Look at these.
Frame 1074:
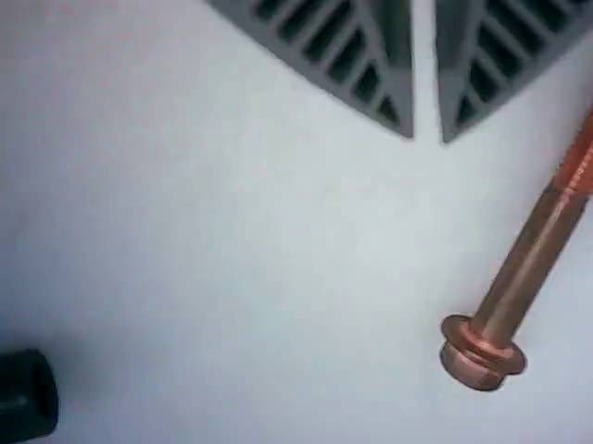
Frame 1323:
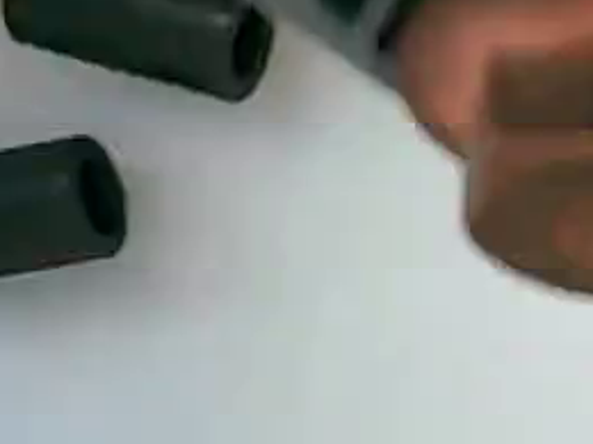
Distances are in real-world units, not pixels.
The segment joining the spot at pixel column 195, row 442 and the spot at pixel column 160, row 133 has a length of 8.8cm.
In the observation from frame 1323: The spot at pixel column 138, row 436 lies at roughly 28.9cm from the camera.
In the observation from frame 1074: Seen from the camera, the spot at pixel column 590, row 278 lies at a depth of 17.9cm.
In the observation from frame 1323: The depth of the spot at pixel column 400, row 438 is 30.1cm.
